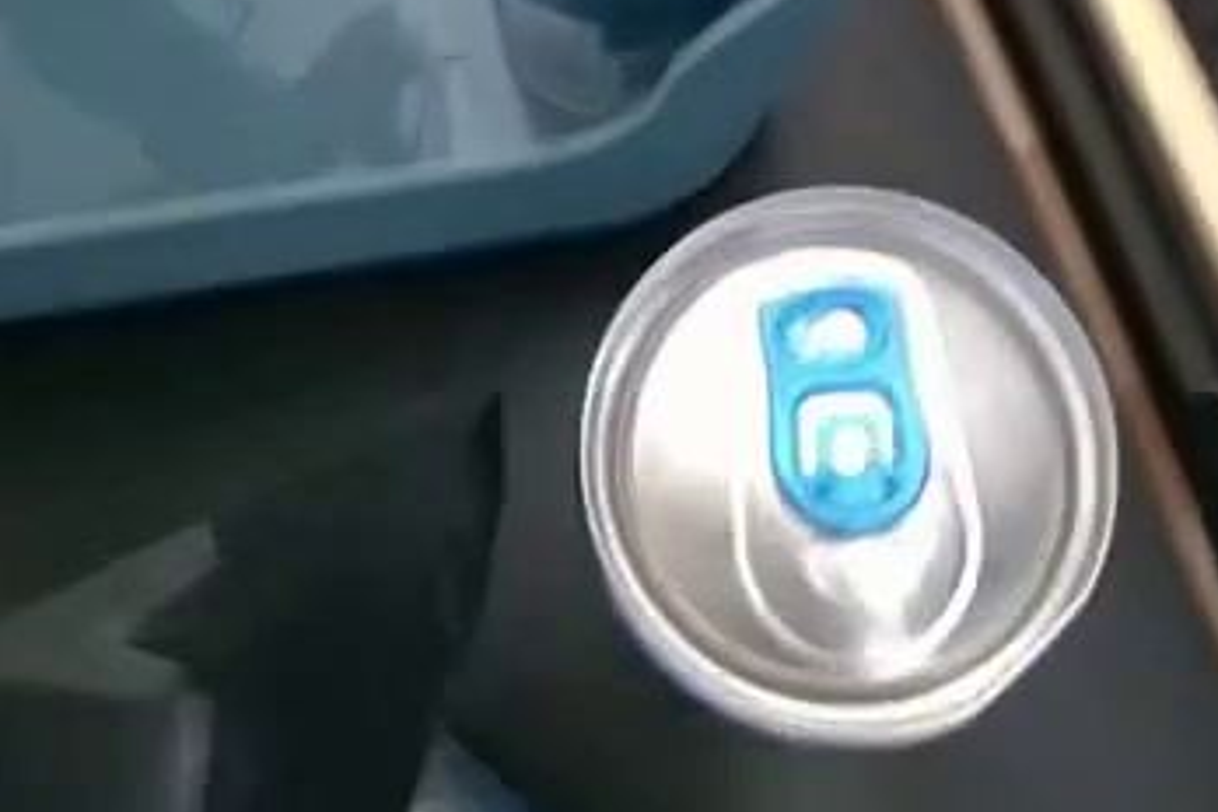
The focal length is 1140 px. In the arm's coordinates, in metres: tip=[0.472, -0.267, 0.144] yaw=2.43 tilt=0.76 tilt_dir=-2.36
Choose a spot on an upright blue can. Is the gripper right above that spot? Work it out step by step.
Upright blue can: at (852, 467)
Where the gripper would land: (844, 445)
Gap right in the picture ≈ 0.001 m
Gap up in the picture ≈ -0.002 m
Picture right, in the arm's axes = (cos(yaw), sin(yaw)) = (cos(2.43), sin(2.43)) = (-0.757, 0.653)
Picture up, in the arm's axes = (-sin(yaw), cos(yaw)) = (-0.653, -0.757)
Move = gap right * picture right + gap up * picture up = 0.001 * (-0.757, 0.653) + (-0.002) * (-0.653, -0.757) = (0.001, 0.002) m
Goal = tip + move = (0.472, -0.267) + (0.001, 0.002) = (0.473, -0.265) m
Distance to move = sqrt(0.001^2 + 0.002^2) = 0.002 m
Lined up (within 0.02 m)? 0.002 < 0.02, so yes
